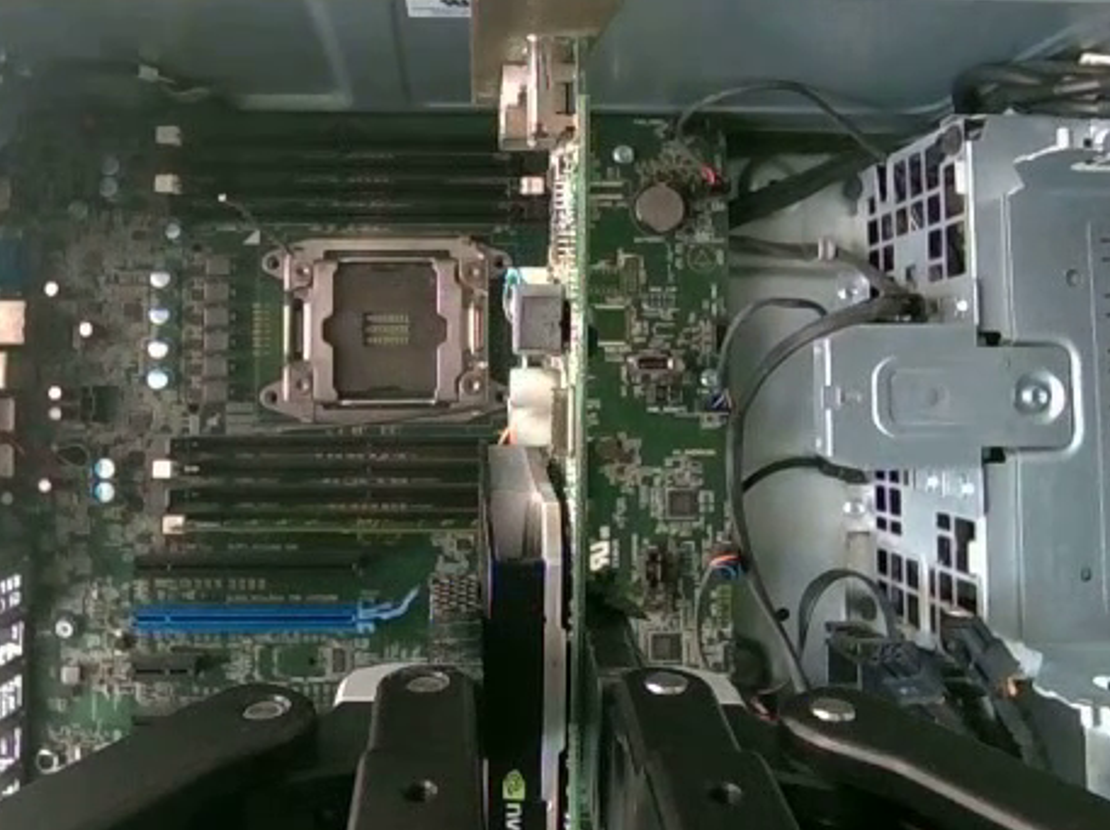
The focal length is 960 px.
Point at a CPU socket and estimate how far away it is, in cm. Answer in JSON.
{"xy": [382, 314], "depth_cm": 39.4}
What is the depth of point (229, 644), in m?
0.385
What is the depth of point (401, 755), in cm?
8.9
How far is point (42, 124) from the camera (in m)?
0.397
